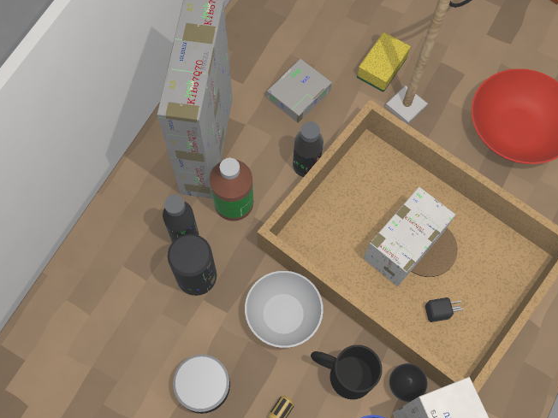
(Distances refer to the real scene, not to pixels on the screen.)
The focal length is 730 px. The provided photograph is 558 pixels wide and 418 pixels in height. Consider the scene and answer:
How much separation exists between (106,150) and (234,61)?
28.9cm

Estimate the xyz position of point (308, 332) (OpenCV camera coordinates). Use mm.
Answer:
(46, 192, 1138)

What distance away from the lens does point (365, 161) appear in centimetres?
126.8

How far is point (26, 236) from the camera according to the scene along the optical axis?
3.990ft

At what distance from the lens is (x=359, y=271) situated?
119.8 cm

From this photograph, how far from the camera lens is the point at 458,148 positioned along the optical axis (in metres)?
1.283

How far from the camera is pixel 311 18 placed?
1.375 metres

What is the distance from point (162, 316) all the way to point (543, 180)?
680 mm

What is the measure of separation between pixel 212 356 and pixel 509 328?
17.78 inches

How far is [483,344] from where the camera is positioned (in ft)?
3.803

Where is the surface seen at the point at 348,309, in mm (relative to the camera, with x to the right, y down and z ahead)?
(108, 155, 1140)

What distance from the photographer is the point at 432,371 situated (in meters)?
1.101

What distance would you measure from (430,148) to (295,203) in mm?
236

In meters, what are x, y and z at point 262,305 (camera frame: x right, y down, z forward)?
(-0.027, 0.154, 1.171)

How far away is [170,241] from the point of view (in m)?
1.215

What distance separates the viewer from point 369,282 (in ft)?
3.910

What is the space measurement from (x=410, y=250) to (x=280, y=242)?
19.8 centimetres

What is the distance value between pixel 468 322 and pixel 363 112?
0.379 meters
